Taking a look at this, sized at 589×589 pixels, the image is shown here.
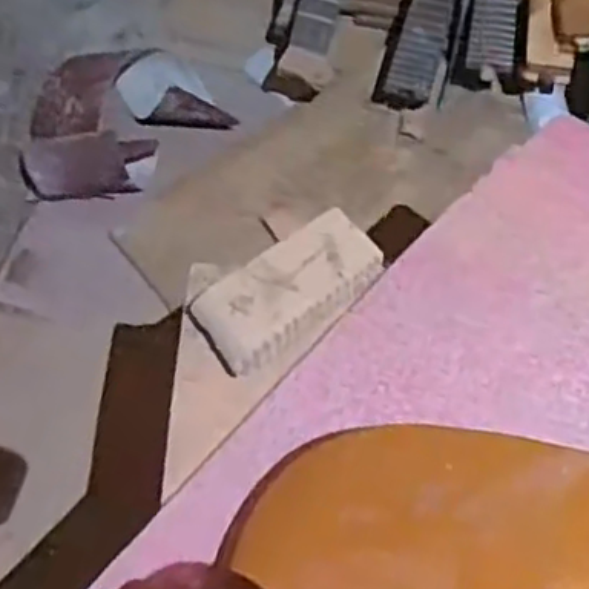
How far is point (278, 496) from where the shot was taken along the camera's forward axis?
0.500 metres

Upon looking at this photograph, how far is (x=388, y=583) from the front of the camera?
485mm

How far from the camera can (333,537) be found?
1.613 ft

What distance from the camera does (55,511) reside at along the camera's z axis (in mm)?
1028

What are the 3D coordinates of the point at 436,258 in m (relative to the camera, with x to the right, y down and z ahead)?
(0.094, -0.024, 0.606)

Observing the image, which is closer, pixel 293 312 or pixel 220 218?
pixel 293 312

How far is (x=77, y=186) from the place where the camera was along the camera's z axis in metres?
1.083

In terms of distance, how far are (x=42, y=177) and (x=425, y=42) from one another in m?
0.500

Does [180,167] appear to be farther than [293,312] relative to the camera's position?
Yes

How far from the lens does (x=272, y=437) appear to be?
1.862ft

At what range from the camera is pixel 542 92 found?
1.136 m

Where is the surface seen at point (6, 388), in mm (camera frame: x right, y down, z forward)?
(-322, 103, 1077)

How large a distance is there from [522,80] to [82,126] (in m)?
0.547

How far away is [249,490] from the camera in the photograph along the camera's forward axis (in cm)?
55.4

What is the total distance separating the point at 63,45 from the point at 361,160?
1.474ft

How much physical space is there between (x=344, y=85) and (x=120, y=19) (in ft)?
1.155

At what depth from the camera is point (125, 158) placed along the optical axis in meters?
1.097

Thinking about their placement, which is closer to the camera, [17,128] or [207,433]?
[207,433]

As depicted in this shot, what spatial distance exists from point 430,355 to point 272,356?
9.8 cm

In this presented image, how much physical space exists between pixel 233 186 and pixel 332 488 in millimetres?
672

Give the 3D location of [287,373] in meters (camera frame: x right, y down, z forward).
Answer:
(-0.004, 0.048, 0.581)
